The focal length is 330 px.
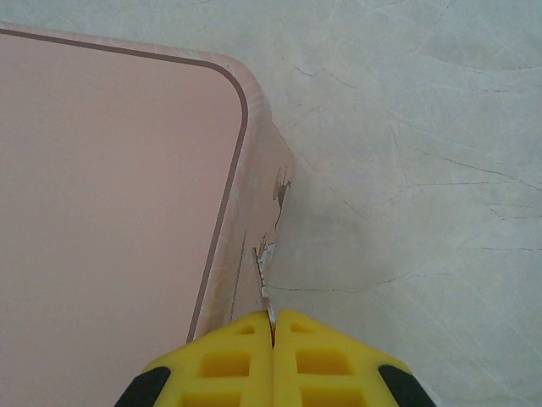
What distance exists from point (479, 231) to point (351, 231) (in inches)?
2.16

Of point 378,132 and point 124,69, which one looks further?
point 378,132

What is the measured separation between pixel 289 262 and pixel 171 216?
0.092 meters

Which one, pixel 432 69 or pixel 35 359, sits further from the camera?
pixel 432 69

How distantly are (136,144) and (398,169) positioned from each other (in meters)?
0.117

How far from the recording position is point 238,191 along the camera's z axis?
0.260 ft

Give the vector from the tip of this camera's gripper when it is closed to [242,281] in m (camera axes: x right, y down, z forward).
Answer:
(-0.009, -0.012, 0.005)

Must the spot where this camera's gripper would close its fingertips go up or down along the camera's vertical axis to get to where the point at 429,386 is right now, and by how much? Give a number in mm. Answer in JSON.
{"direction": "down", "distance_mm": 45}

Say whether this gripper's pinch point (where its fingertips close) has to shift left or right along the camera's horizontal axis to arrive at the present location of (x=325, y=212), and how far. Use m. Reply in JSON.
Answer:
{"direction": "right", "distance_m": 0.027}

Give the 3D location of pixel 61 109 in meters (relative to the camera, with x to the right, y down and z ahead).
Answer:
(-0.056, -0.026, 0.090)

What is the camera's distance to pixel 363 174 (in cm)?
15.7

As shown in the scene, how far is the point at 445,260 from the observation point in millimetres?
147

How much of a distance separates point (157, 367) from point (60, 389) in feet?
0.129

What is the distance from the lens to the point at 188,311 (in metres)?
0.078

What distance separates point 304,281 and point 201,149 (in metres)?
0.100

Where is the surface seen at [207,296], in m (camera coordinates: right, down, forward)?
(-0.014, 0.021, 0.078)

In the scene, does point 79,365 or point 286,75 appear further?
point 286,75

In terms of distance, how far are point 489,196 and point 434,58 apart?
6.8 cm

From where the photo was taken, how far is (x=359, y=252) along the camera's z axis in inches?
6.11

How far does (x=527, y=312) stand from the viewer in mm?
140

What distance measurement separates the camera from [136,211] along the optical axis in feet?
0.266

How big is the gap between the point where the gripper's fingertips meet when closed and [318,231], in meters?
0.074

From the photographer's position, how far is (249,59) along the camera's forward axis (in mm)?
172

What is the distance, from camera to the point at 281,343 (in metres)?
0.072

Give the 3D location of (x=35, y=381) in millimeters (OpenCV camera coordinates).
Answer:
(-60, 46, 86)
